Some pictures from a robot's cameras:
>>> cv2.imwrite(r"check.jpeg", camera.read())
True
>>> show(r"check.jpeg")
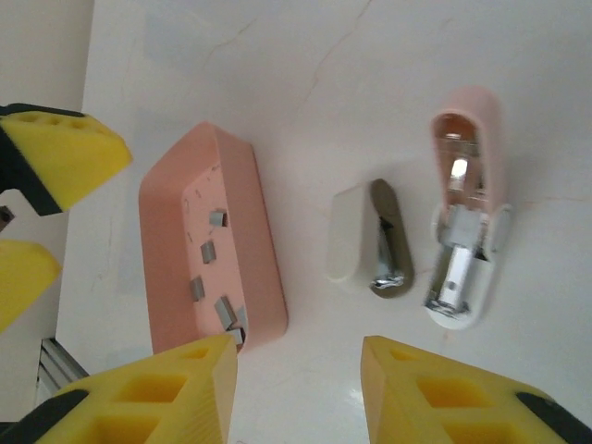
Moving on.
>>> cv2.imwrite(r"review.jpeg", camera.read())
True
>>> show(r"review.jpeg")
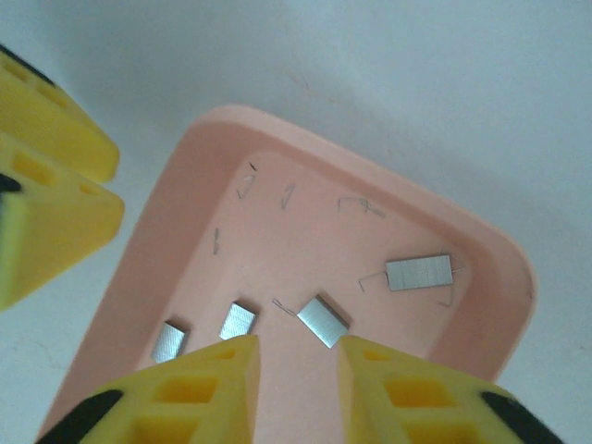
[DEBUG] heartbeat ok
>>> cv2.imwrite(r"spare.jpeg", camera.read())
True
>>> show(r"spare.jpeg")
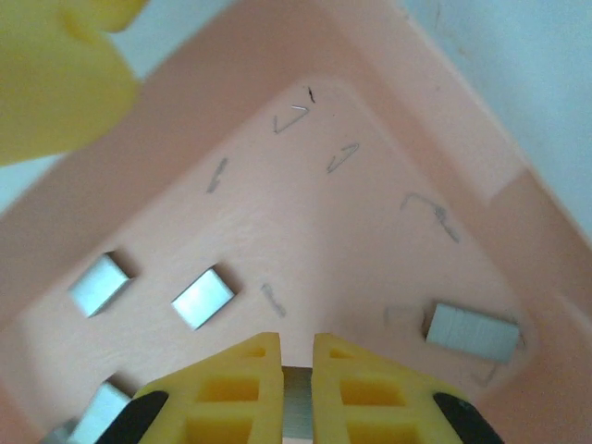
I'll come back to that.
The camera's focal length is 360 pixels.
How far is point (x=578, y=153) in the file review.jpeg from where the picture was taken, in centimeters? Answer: 14.5 cm
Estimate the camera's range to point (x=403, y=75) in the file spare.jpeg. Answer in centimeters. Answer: 11.1 cm
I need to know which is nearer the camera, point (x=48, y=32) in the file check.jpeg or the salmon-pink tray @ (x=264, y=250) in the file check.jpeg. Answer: the salmon-pink tray @ (x=264, y=250) in the file check.jpeg
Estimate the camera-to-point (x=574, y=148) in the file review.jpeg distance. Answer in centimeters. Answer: 14.5 cm
